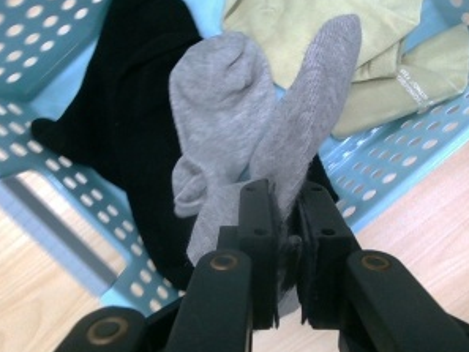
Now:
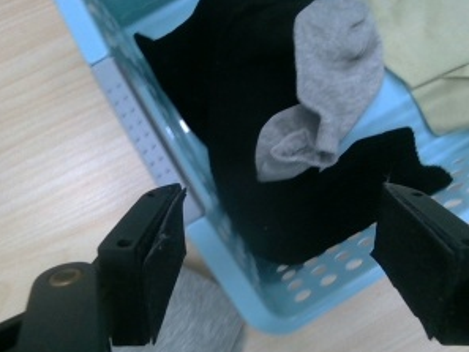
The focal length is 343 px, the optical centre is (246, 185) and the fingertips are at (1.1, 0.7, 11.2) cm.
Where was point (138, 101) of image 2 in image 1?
[32, 210]
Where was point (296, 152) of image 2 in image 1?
[196, 197]
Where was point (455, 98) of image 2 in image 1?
[350, 103]
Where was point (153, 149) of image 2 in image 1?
[64, 254]
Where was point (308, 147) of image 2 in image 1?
[205, 191]
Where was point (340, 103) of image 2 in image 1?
[230, 142]
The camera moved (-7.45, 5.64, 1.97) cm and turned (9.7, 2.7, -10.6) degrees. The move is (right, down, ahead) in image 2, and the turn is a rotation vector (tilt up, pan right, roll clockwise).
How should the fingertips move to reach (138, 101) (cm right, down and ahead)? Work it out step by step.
Same point in image 1: (32, 210)
Lens distortion: small
With the camera's turn undone = (32, 210) rotated by (-9.7, -2.7, 10.6) degrees = (-2, 227)
Parallax in x = -2 - 138 = -140 px
Pixels from centre = -2 - 246 = -248 px
Depth = (focal length * move right - pixels from centre * move ahead) / parallax = (343 * (-7.45) - (-248) * 1.97) / (-140) = (-2555.35 - (-488.56)) / (-140) = -2066.79 / (-140) = 14.8 cm
Right of the camera = (x - centre x) * depth / focal length = (138 - 246) * 14.8 / 343 = -4.7 cm
Down from the camera = (y - centre y) * depth / focal length = (101 - 185) * 14.8 / 343 = -3.6 cm
Offset = (right, down, depth) - fingertips = (-4.7, -3.6, 14.8) - (1.1, 0.7, 11.2) = (-5.8, -4.3, 3.6) cm
Between the fingers? no
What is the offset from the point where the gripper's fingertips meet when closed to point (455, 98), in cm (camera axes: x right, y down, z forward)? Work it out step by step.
Same point in image 1: (350, 103)
Lens distortion: small
With the camera's turn undone = (350, 103) rotated by (-9.7, -2.7, 10.6) degrees = (338, 181)
Parallax in x = 338 - 455 = -117 px
Pixels from centre = 338 - 246 = 92 px
Depth = (focal length * move right - pixels from centre * move ahead) / parallax = (343 * (-7.45) - 92 * 1.97) / (-117) = (-2555.35 - 181.24) / (-117) = -2736.59 / (-117) = 23.4 cm
Right of the camera ≈ 14.4 cm
Down from the camera ≈ -6.0 cm
Offset = (right, down, depth) - fingertips = (14.4, -6.0, 23.4) - (1.1, 0.7, 11.2) = (13.3, -6.7, 12.2) cm
Between the fingers? no
